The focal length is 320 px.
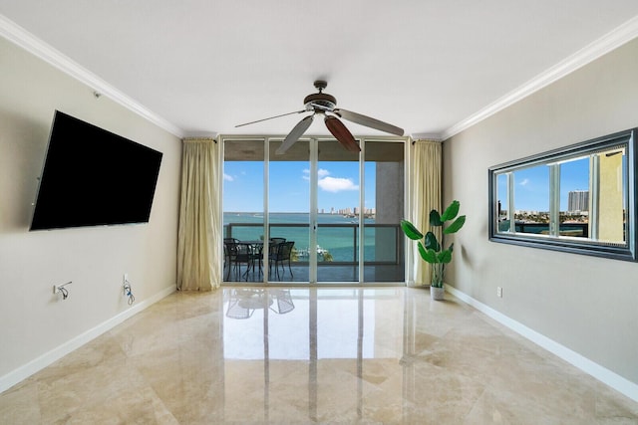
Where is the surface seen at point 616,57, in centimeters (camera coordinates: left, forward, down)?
(-219, 234, -114)

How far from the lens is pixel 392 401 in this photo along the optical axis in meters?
2.13

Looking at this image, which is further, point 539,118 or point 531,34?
point 539,118

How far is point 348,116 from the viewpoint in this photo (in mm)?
2916

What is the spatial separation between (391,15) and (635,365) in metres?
2.91

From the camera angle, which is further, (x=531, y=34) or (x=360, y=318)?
(x=360, y=318)

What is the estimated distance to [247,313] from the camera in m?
3.93

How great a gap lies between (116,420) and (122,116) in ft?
9.87

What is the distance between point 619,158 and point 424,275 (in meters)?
3.25

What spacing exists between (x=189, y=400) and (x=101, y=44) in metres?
2.72

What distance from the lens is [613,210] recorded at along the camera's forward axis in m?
2.34

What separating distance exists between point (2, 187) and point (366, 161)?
176 inches

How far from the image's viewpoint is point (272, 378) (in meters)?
2.41

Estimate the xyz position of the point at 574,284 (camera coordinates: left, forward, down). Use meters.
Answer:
(-2.17, 2.69, 0.61)

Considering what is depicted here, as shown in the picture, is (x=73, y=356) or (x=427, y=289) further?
(x=427, y=289)

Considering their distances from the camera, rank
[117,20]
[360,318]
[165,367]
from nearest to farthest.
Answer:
[117,20] < [165,367] < [360,318]

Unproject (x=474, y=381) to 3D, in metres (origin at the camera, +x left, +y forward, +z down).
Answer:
(-1.16, 2.37, 1.26)

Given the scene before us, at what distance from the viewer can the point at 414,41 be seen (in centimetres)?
240

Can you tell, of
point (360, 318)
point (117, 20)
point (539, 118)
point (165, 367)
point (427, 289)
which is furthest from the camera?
point (427, 289)

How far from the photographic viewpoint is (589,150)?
8.32 ft

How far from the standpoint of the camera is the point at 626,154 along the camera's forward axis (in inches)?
88.7

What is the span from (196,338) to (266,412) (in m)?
1.43

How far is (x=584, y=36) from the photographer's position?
2322 millimetres
